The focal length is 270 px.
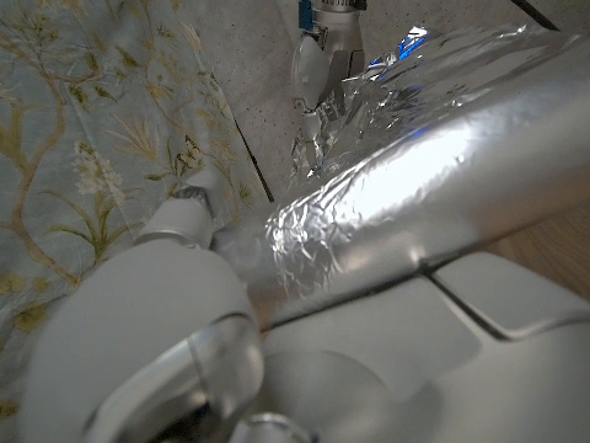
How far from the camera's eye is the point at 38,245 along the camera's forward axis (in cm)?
38.1

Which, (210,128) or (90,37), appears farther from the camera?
(210,128)

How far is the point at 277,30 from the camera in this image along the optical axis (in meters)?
0.888

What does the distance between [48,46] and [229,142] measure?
0.417 m

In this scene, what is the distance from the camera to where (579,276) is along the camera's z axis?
23.6cm

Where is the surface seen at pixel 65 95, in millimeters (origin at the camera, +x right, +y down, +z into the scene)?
(-368, -186, 466)

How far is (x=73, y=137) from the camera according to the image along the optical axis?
1.494ft

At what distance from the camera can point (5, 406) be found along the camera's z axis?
324 mm

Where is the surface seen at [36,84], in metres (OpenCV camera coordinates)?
(-0.384, -0.187, 0.434)

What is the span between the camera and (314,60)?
30.8cm

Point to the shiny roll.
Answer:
[464,185]

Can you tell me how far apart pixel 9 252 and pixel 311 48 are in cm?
42.7

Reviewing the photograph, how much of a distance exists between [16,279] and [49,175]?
0.140 m

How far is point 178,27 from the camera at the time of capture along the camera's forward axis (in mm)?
818

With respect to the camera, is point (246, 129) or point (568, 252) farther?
point (246, 129)

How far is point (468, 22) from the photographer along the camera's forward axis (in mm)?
686

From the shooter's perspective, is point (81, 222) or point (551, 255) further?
point (81, 222)

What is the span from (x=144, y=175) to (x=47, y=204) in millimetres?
166
